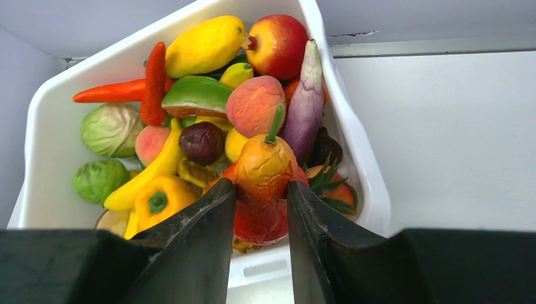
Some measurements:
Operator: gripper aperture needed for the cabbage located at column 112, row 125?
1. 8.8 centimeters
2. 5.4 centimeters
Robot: 1
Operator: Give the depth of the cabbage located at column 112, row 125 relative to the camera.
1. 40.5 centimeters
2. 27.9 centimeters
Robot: 1
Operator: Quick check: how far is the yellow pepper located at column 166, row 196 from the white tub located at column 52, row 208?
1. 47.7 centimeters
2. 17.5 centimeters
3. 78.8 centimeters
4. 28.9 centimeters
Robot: 2
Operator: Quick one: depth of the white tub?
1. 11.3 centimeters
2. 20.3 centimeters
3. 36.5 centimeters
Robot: 3
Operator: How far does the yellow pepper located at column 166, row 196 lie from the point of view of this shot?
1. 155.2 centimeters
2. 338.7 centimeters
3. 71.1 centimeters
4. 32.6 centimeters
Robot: 4
